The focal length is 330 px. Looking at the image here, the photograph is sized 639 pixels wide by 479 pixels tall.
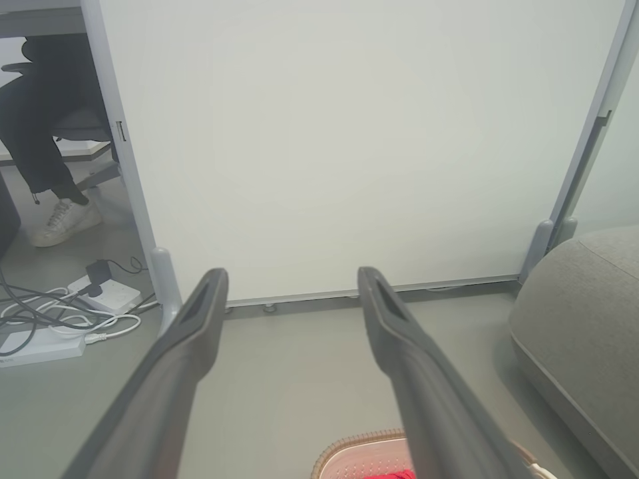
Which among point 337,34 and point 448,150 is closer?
point 337,34

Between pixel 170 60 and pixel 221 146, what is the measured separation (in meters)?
0.159

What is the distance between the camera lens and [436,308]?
91.4 centimetres

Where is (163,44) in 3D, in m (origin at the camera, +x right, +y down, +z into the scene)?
(-0.255, -0.319, 0.521)

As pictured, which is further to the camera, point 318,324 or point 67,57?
point 67,57

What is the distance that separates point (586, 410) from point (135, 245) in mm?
1343

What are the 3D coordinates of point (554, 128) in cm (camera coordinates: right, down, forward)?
(51.3, -24.4, 73.8)

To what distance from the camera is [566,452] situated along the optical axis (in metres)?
0.568

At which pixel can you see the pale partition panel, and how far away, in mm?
(339, 134), 650 mm

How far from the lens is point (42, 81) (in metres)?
1.094

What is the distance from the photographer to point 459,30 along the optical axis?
60.5 centimetres

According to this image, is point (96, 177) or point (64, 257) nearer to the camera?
point (64, 257)

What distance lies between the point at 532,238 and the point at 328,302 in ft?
1.859

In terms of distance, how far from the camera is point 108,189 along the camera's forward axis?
170.8 cm

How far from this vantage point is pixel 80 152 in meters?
2.069

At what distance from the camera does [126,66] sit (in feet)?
1.719

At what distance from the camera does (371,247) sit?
0.797 metres

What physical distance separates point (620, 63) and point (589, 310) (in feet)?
1.842
